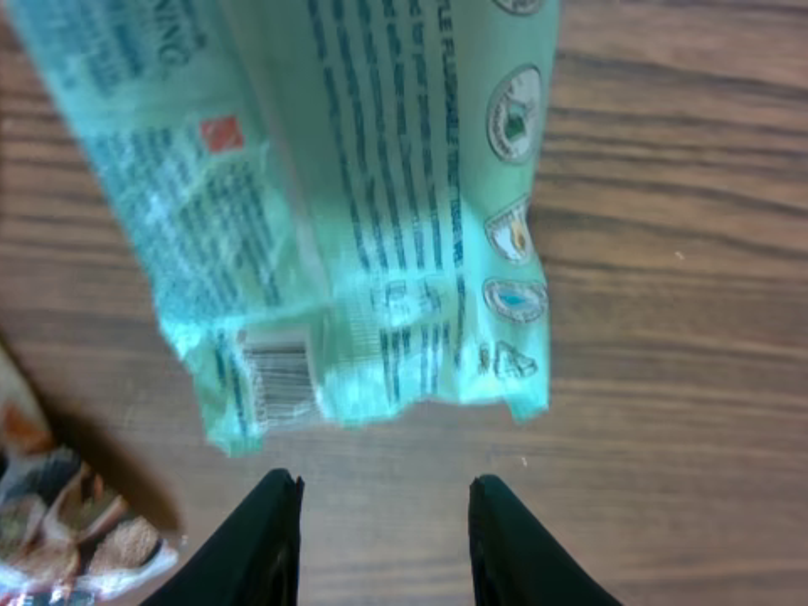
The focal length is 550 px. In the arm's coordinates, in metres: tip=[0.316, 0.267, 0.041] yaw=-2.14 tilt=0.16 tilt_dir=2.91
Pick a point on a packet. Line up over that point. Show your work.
Packet: pixel (2, 527)
Where the gripper would land: (389, 341)
Gap right in the picture: about -0.090 m
Gap up in the picture: about -0.030 m
Picture right, in the arm's axes = (cos(yaw), sin(yaw)) = (cos(-2.14), sin(-2.14)) = (-0.539, -0.842)
Picture up, in the arm's axes = (-sin(yaw), cos(yaw)) = (0.842, -0.539)
Move = gap right * picture right + gap up * picture up = -0.090 * (-0.539, -0.842) + (-0.030) * (0.842, -0.539) = (0.023, 0.092) m
Target = tip + move = (0.316, 0.267) + (0.023, 0.092) = (0.339, 0.359) m
Distance to move = sqrt(0.023^2 + 0.092^2) = 0.095 m
Already lined up (within 0.02 m)? 0.095 >= 0.02, so no
